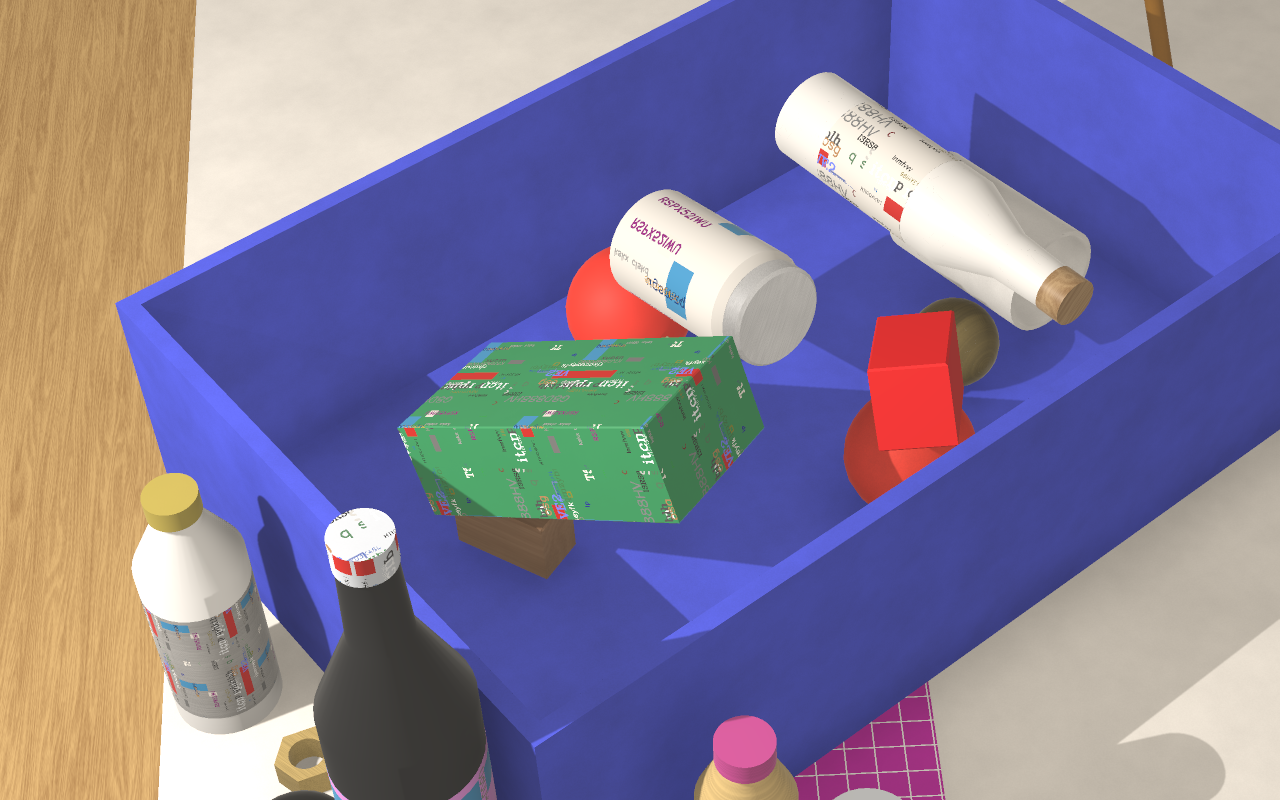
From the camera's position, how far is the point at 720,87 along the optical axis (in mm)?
1430

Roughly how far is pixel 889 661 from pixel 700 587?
143 mm

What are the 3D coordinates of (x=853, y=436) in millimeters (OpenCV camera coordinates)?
(125, 21, 1261)

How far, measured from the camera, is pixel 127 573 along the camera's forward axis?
7.547 ft

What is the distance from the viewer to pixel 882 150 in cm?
130.9

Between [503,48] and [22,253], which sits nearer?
[503,48]

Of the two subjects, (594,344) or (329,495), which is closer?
(594,344)

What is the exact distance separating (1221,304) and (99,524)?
1.49 metres

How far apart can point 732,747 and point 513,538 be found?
0.955ft

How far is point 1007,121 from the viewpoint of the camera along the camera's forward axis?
1.46 metres

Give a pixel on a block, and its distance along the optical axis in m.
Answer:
(916, 381), 1.176 m

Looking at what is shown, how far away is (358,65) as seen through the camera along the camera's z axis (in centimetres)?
165.2

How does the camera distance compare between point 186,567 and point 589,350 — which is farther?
point 589,350

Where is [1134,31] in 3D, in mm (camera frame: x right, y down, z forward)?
(375, -280, 1633)

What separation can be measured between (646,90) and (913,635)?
16.48 inches

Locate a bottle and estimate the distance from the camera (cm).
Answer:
(204, 610), 113.6 cm

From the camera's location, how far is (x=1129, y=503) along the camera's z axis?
1251mm

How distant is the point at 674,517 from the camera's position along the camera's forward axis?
3.753ft

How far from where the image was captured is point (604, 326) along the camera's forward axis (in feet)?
4.40
